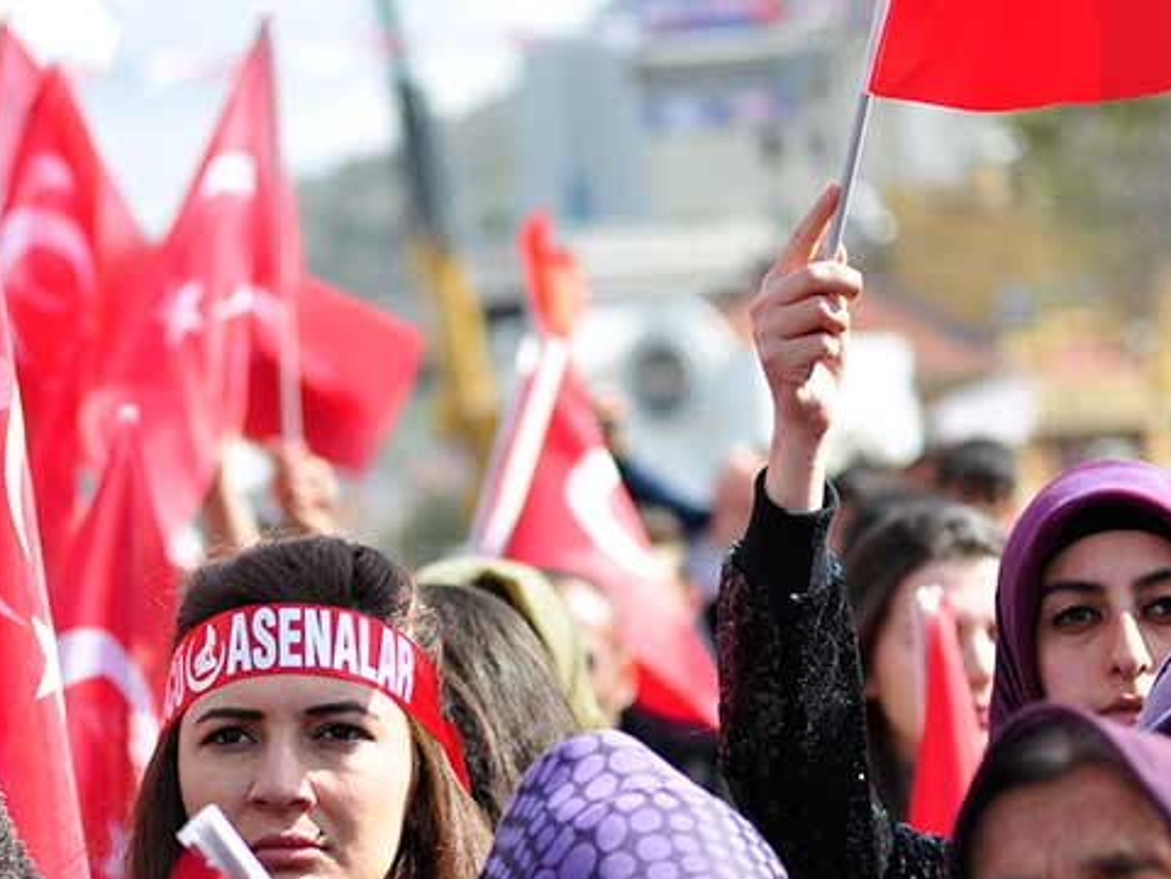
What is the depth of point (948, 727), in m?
9.54
